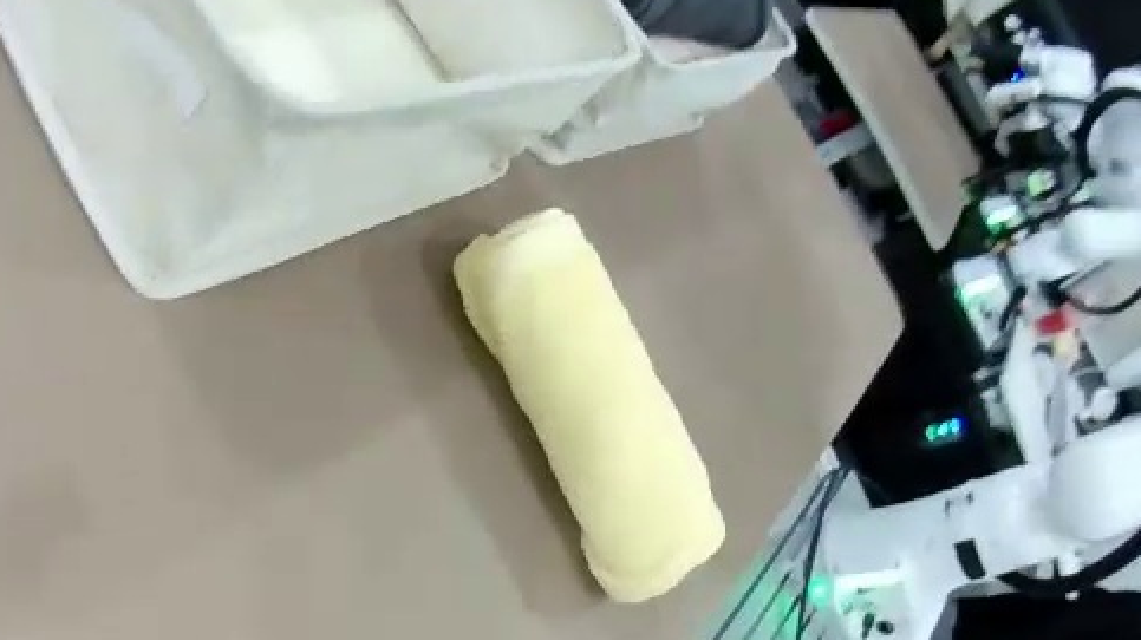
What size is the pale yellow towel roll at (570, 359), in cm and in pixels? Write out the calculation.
Real size ≈ 20.6 cm
Opposite edges: (507, 228), (679, 583)
Apparent size = √((679 - 507)² + (583 - 228)²) = 394 px
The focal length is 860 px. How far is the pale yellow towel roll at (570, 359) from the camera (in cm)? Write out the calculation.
Distance from the camera = focal length × real size / apparent size = 860 × 20.6 / 394 = 45.0 cm
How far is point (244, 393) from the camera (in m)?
0.37
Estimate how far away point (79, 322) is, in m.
0.33
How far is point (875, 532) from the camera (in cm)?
90.3
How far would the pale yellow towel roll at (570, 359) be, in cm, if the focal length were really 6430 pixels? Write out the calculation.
Distance from the camera = focal length × real size / apparent size = 6430 × 20.6 / 394 = 336.2 cm
